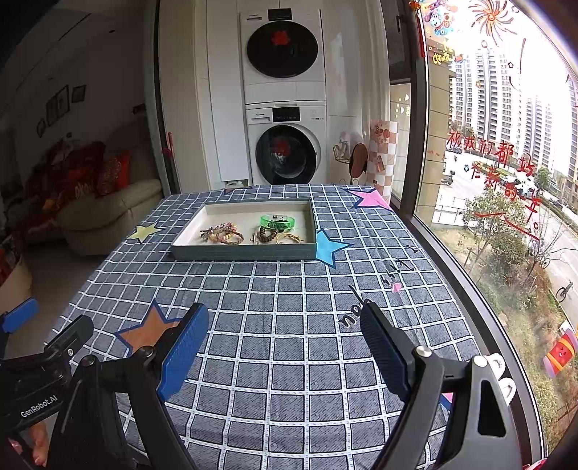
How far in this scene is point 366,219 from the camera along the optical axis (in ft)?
1.738

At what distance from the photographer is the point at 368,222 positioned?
1.698 feet

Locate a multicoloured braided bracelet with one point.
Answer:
(221, 232)

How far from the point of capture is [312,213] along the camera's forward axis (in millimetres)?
493

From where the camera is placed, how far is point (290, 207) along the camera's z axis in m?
0.575

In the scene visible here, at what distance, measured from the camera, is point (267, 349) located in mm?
252

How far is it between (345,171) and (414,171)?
1.926ft

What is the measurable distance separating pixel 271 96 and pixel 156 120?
0.820 metres

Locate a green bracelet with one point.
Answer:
(276, 221)

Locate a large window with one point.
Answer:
(507, 162)

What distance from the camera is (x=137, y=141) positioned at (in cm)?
146.6

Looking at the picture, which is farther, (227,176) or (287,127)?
(227,176)

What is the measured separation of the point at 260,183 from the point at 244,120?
0.517 m

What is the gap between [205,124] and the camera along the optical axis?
1.325 meters

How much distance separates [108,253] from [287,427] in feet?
5.287

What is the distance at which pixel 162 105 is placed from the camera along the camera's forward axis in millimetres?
1117

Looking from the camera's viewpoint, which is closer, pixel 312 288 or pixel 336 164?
pixel 312 288

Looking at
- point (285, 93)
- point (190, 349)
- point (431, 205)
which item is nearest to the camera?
point (190, 349)

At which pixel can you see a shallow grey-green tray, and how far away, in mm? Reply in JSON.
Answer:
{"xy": [246, 253], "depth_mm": 402}

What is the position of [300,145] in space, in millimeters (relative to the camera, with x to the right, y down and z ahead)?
(82, -609, 1444)

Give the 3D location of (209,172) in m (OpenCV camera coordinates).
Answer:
(-0.543, -0.436, 1.426)
